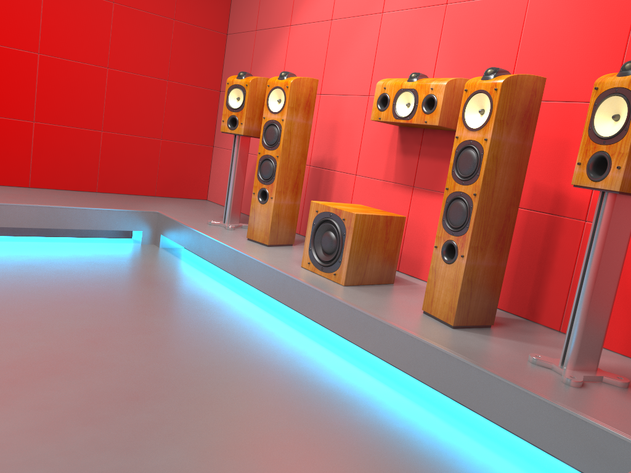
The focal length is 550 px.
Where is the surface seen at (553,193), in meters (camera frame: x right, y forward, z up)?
(1.07, 2.46, 0.20)

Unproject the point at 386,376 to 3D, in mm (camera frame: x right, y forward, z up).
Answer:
(296, 2269, -582)

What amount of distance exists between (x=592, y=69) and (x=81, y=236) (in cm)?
335

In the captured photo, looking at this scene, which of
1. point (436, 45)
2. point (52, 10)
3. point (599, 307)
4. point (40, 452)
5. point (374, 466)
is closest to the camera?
point (40, 452)

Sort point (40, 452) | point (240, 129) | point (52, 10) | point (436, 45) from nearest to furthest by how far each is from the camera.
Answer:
point (40, 452) → point (436, 45) → point (240, 129) → point (52, 10)

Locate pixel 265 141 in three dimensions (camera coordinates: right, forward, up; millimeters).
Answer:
(-305, 3321, 579)

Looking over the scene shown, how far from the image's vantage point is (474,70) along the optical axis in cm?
280

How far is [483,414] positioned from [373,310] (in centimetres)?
65

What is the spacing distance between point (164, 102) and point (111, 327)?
2.83 m

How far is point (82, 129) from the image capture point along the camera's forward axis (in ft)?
14.2

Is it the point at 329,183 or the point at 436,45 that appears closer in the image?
the point at 436,45

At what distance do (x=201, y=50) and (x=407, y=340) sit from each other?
11.9ft

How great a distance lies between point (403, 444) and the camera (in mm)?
1747

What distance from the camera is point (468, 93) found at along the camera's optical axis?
2.22 meters

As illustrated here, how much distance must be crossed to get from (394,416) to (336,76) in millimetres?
2443

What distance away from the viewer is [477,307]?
2.26 metres

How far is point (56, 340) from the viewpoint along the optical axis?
2125mm

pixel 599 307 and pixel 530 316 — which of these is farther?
pixel 530 316

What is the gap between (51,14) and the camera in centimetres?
403

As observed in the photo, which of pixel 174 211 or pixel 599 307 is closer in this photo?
pixel 599 307

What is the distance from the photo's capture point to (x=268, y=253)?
124 inches

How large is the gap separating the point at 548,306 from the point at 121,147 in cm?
354

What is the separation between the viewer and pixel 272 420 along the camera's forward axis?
5.81ft
